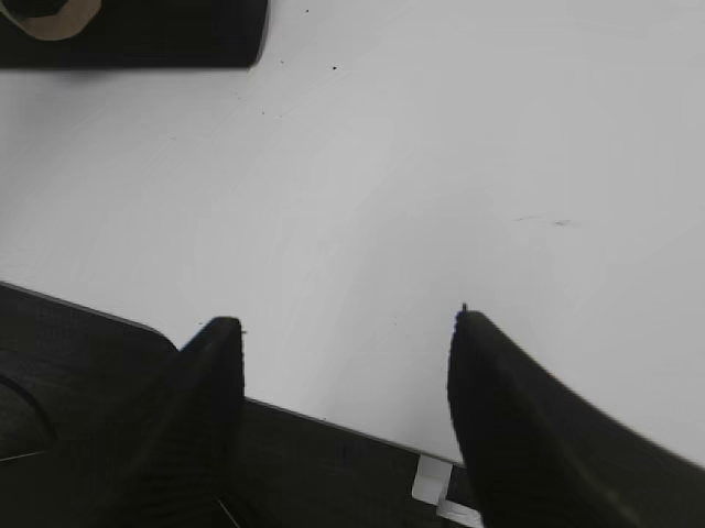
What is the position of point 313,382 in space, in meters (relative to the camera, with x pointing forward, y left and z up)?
(0.334, 0.026, -0.086)

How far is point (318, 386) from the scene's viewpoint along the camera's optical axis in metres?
0.333

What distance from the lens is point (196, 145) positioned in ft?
1.294

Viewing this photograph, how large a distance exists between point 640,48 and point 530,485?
0.461 meters

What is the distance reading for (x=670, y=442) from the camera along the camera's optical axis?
0.328 metres

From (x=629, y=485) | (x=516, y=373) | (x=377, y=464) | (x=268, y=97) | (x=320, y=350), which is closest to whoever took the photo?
(x=629, y=485)

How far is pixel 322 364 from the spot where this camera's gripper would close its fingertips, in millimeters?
224

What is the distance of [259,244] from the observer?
0.367 metres

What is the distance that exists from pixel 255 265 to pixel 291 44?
18.7cm

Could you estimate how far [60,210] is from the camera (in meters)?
0.372

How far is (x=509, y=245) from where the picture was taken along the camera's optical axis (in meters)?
0.373

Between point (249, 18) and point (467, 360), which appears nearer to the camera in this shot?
point (467, 360)

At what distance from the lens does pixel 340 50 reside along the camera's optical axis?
431 mm

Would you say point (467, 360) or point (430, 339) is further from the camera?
point (430, 339)

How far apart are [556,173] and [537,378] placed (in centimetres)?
33.6

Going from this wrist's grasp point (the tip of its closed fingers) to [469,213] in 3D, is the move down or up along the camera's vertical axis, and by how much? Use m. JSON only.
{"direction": "up", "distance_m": 0.047}

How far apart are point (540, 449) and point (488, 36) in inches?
16.73

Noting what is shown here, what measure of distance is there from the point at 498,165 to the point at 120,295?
0.904 ft

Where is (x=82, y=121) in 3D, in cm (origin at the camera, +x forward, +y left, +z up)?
(39.8, 19.9, 9.0)

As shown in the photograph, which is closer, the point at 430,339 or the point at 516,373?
the point at 516,373

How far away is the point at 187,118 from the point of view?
0.402 m

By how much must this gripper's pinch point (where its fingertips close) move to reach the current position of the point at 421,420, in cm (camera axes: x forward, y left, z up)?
(20.7, -4.1, -8.2)

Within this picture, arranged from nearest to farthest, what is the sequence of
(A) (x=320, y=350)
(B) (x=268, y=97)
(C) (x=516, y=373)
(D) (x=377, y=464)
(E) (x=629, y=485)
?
1. (E) (x=629, y=485)
2. (C) (x=516, y=373)
3. (A) (x=320, y=350)
4. (B) (x=268, y=97)
5. (D) (x=377, y=464)

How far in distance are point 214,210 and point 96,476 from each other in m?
0.322

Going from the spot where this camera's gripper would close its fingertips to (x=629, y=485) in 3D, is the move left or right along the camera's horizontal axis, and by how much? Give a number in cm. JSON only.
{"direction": "right", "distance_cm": 3.2}

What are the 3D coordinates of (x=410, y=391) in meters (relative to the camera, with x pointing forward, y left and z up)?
(0.334, -0.034, -0.091)

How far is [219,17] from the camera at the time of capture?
39.3 centimetres
